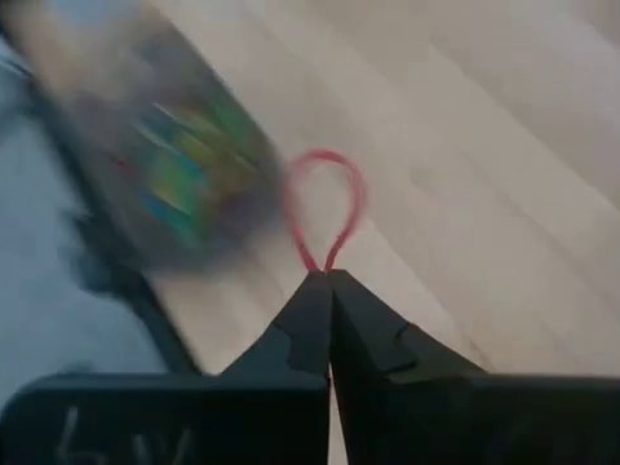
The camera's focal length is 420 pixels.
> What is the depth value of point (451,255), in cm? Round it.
Approximately 33 centimeters.
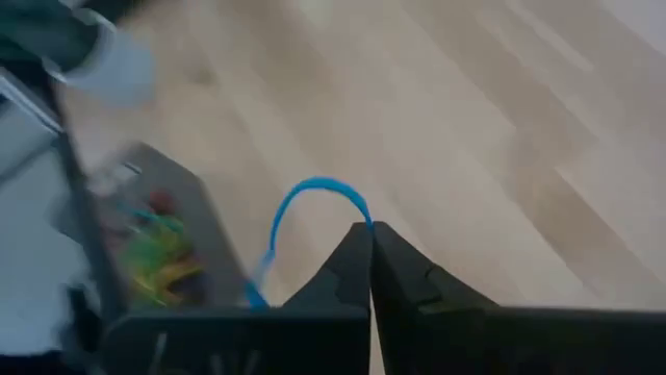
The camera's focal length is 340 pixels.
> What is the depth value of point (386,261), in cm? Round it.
Approximately 8 centimeters.
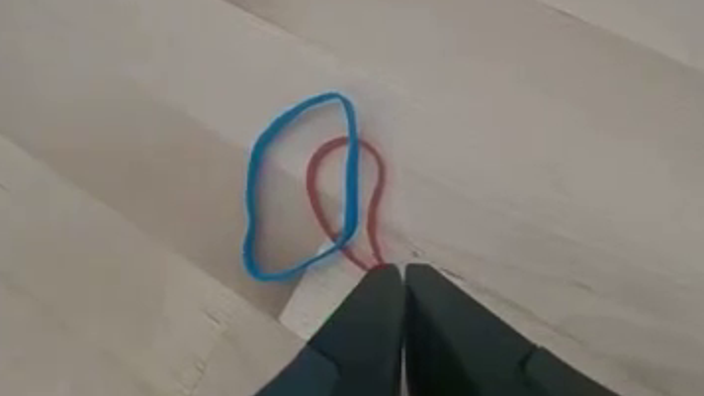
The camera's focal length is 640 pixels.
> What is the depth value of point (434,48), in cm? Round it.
Approximately 22 centimeters.
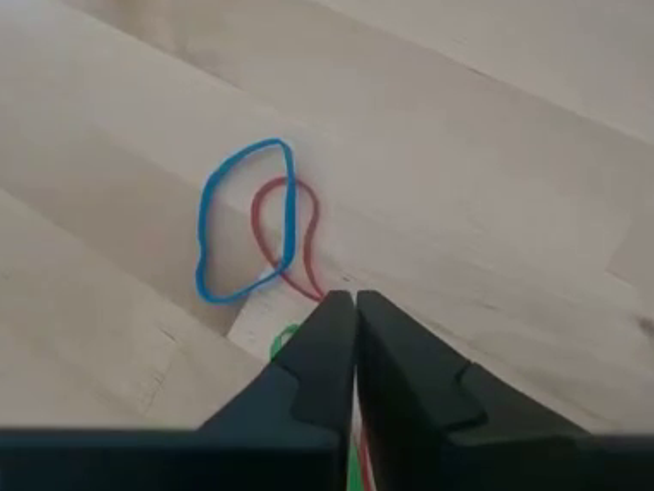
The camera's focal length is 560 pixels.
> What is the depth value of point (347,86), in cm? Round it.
Approximately 23 centimeters.
